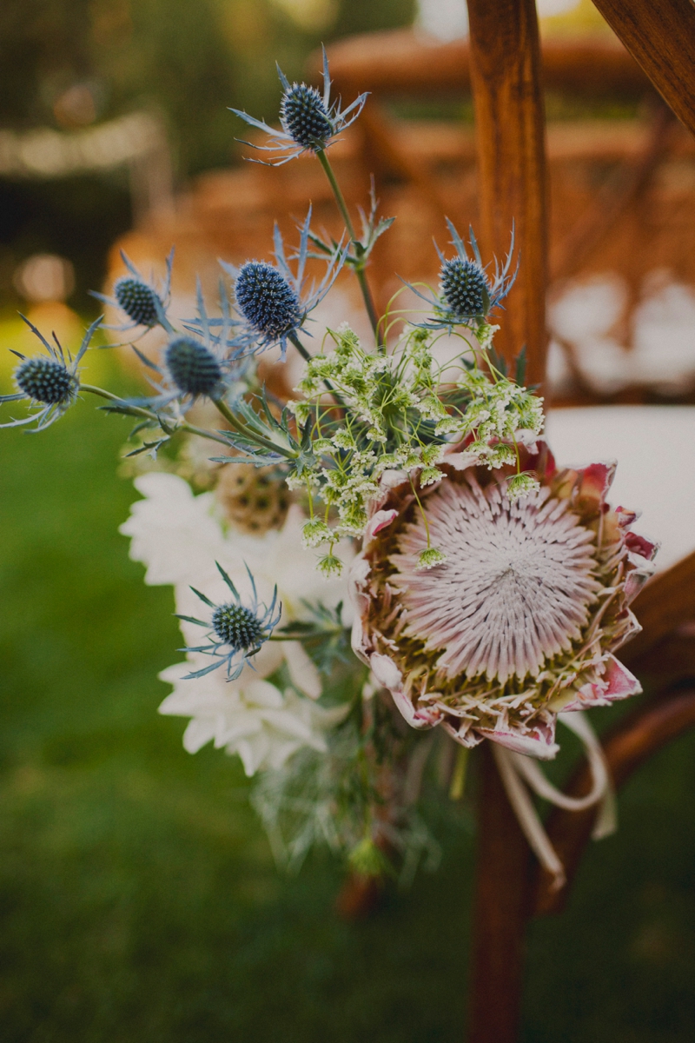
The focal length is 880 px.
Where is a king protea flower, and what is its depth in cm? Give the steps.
Pixel: (499, 599)
Endpoints: (377, 677), (633, 514)
Apparent span = sqrt((633 - 377)^2 + (677 - 514)^2) = 303 px
Actual span ≈ 13.5 cm
Distance = focal length * actual span / apparent span = 880 * 13.5 / 303 = 39.2 cm
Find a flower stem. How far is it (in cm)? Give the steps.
Pixel: (355, 243)
Endpoints: (322, 149), (385, 349)
Apparent span = sqrt((385 - 322)^2 + (349 - 149)^2) = 210 px
Actual span ≈ 9.6 cm
Distance = focal length * actual span / apparent span = 880 * 9.6 / 210 = 40.2 cm
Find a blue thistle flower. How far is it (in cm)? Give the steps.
Pixel: (278, 293)
Endpoints: (236, 346), (340, 242)
Apparent span = sqrt((340 - 236)^2 + (346 - 242)^2) = 147 px
Actual span ≈ 6.2 cm
Distance = focal length * actual span / apparent span = 880 * 6.2 / 147 = 37.1 cm
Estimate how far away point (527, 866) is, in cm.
57.5
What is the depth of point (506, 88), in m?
0.40
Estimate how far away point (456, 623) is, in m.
0.39
